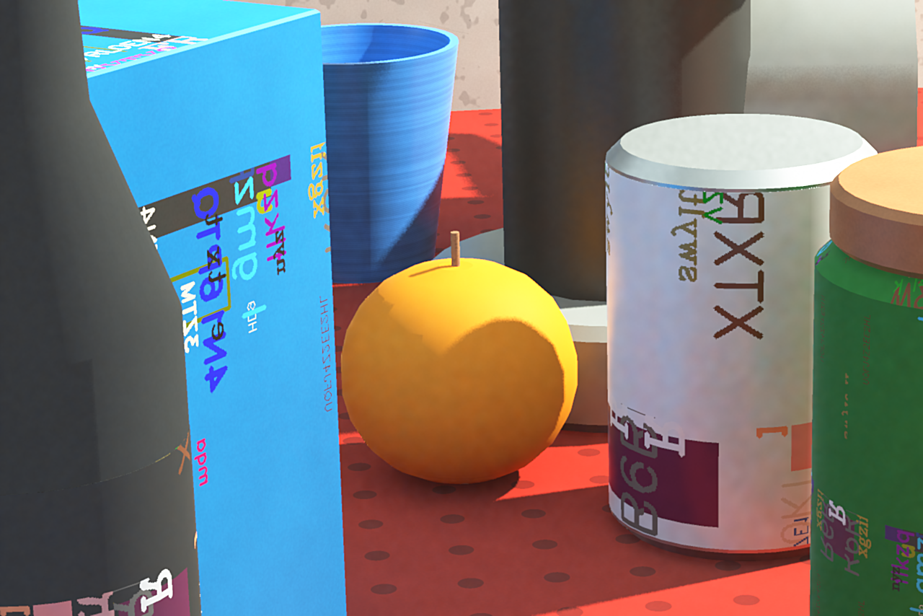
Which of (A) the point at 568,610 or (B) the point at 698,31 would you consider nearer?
(A) the point at 568,610

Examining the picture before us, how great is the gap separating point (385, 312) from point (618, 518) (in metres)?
0.090

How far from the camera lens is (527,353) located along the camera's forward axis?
733 millimetres

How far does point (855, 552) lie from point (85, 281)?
228mm

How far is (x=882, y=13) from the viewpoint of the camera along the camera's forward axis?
82.3cm

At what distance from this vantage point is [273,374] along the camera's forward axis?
60.8cm

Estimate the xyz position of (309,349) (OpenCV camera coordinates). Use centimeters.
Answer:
(-3.7, 1.0, 61.9)

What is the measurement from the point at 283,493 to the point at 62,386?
183 millimetres

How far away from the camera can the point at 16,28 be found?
436mm

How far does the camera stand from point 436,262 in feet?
2.485

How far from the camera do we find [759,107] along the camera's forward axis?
82.1cm

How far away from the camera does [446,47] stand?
95.4 centimetres

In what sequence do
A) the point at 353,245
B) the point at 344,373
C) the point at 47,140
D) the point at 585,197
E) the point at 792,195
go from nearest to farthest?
the point at 47,140, the point at 792,195, the point at 344,373, the point at 585,197, the point at 353,245

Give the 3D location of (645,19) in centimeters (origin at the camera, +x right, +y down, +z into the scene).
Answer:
(5.7, -8.9, 78.8)

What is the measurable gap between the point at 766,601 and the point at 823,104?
0.207 m

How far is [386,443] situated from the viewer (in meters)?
0.742

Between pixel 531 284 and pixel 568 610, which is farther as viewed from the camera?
pixel 531 284

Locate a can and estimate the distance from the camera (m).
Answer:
(716, 328), 0.678 m
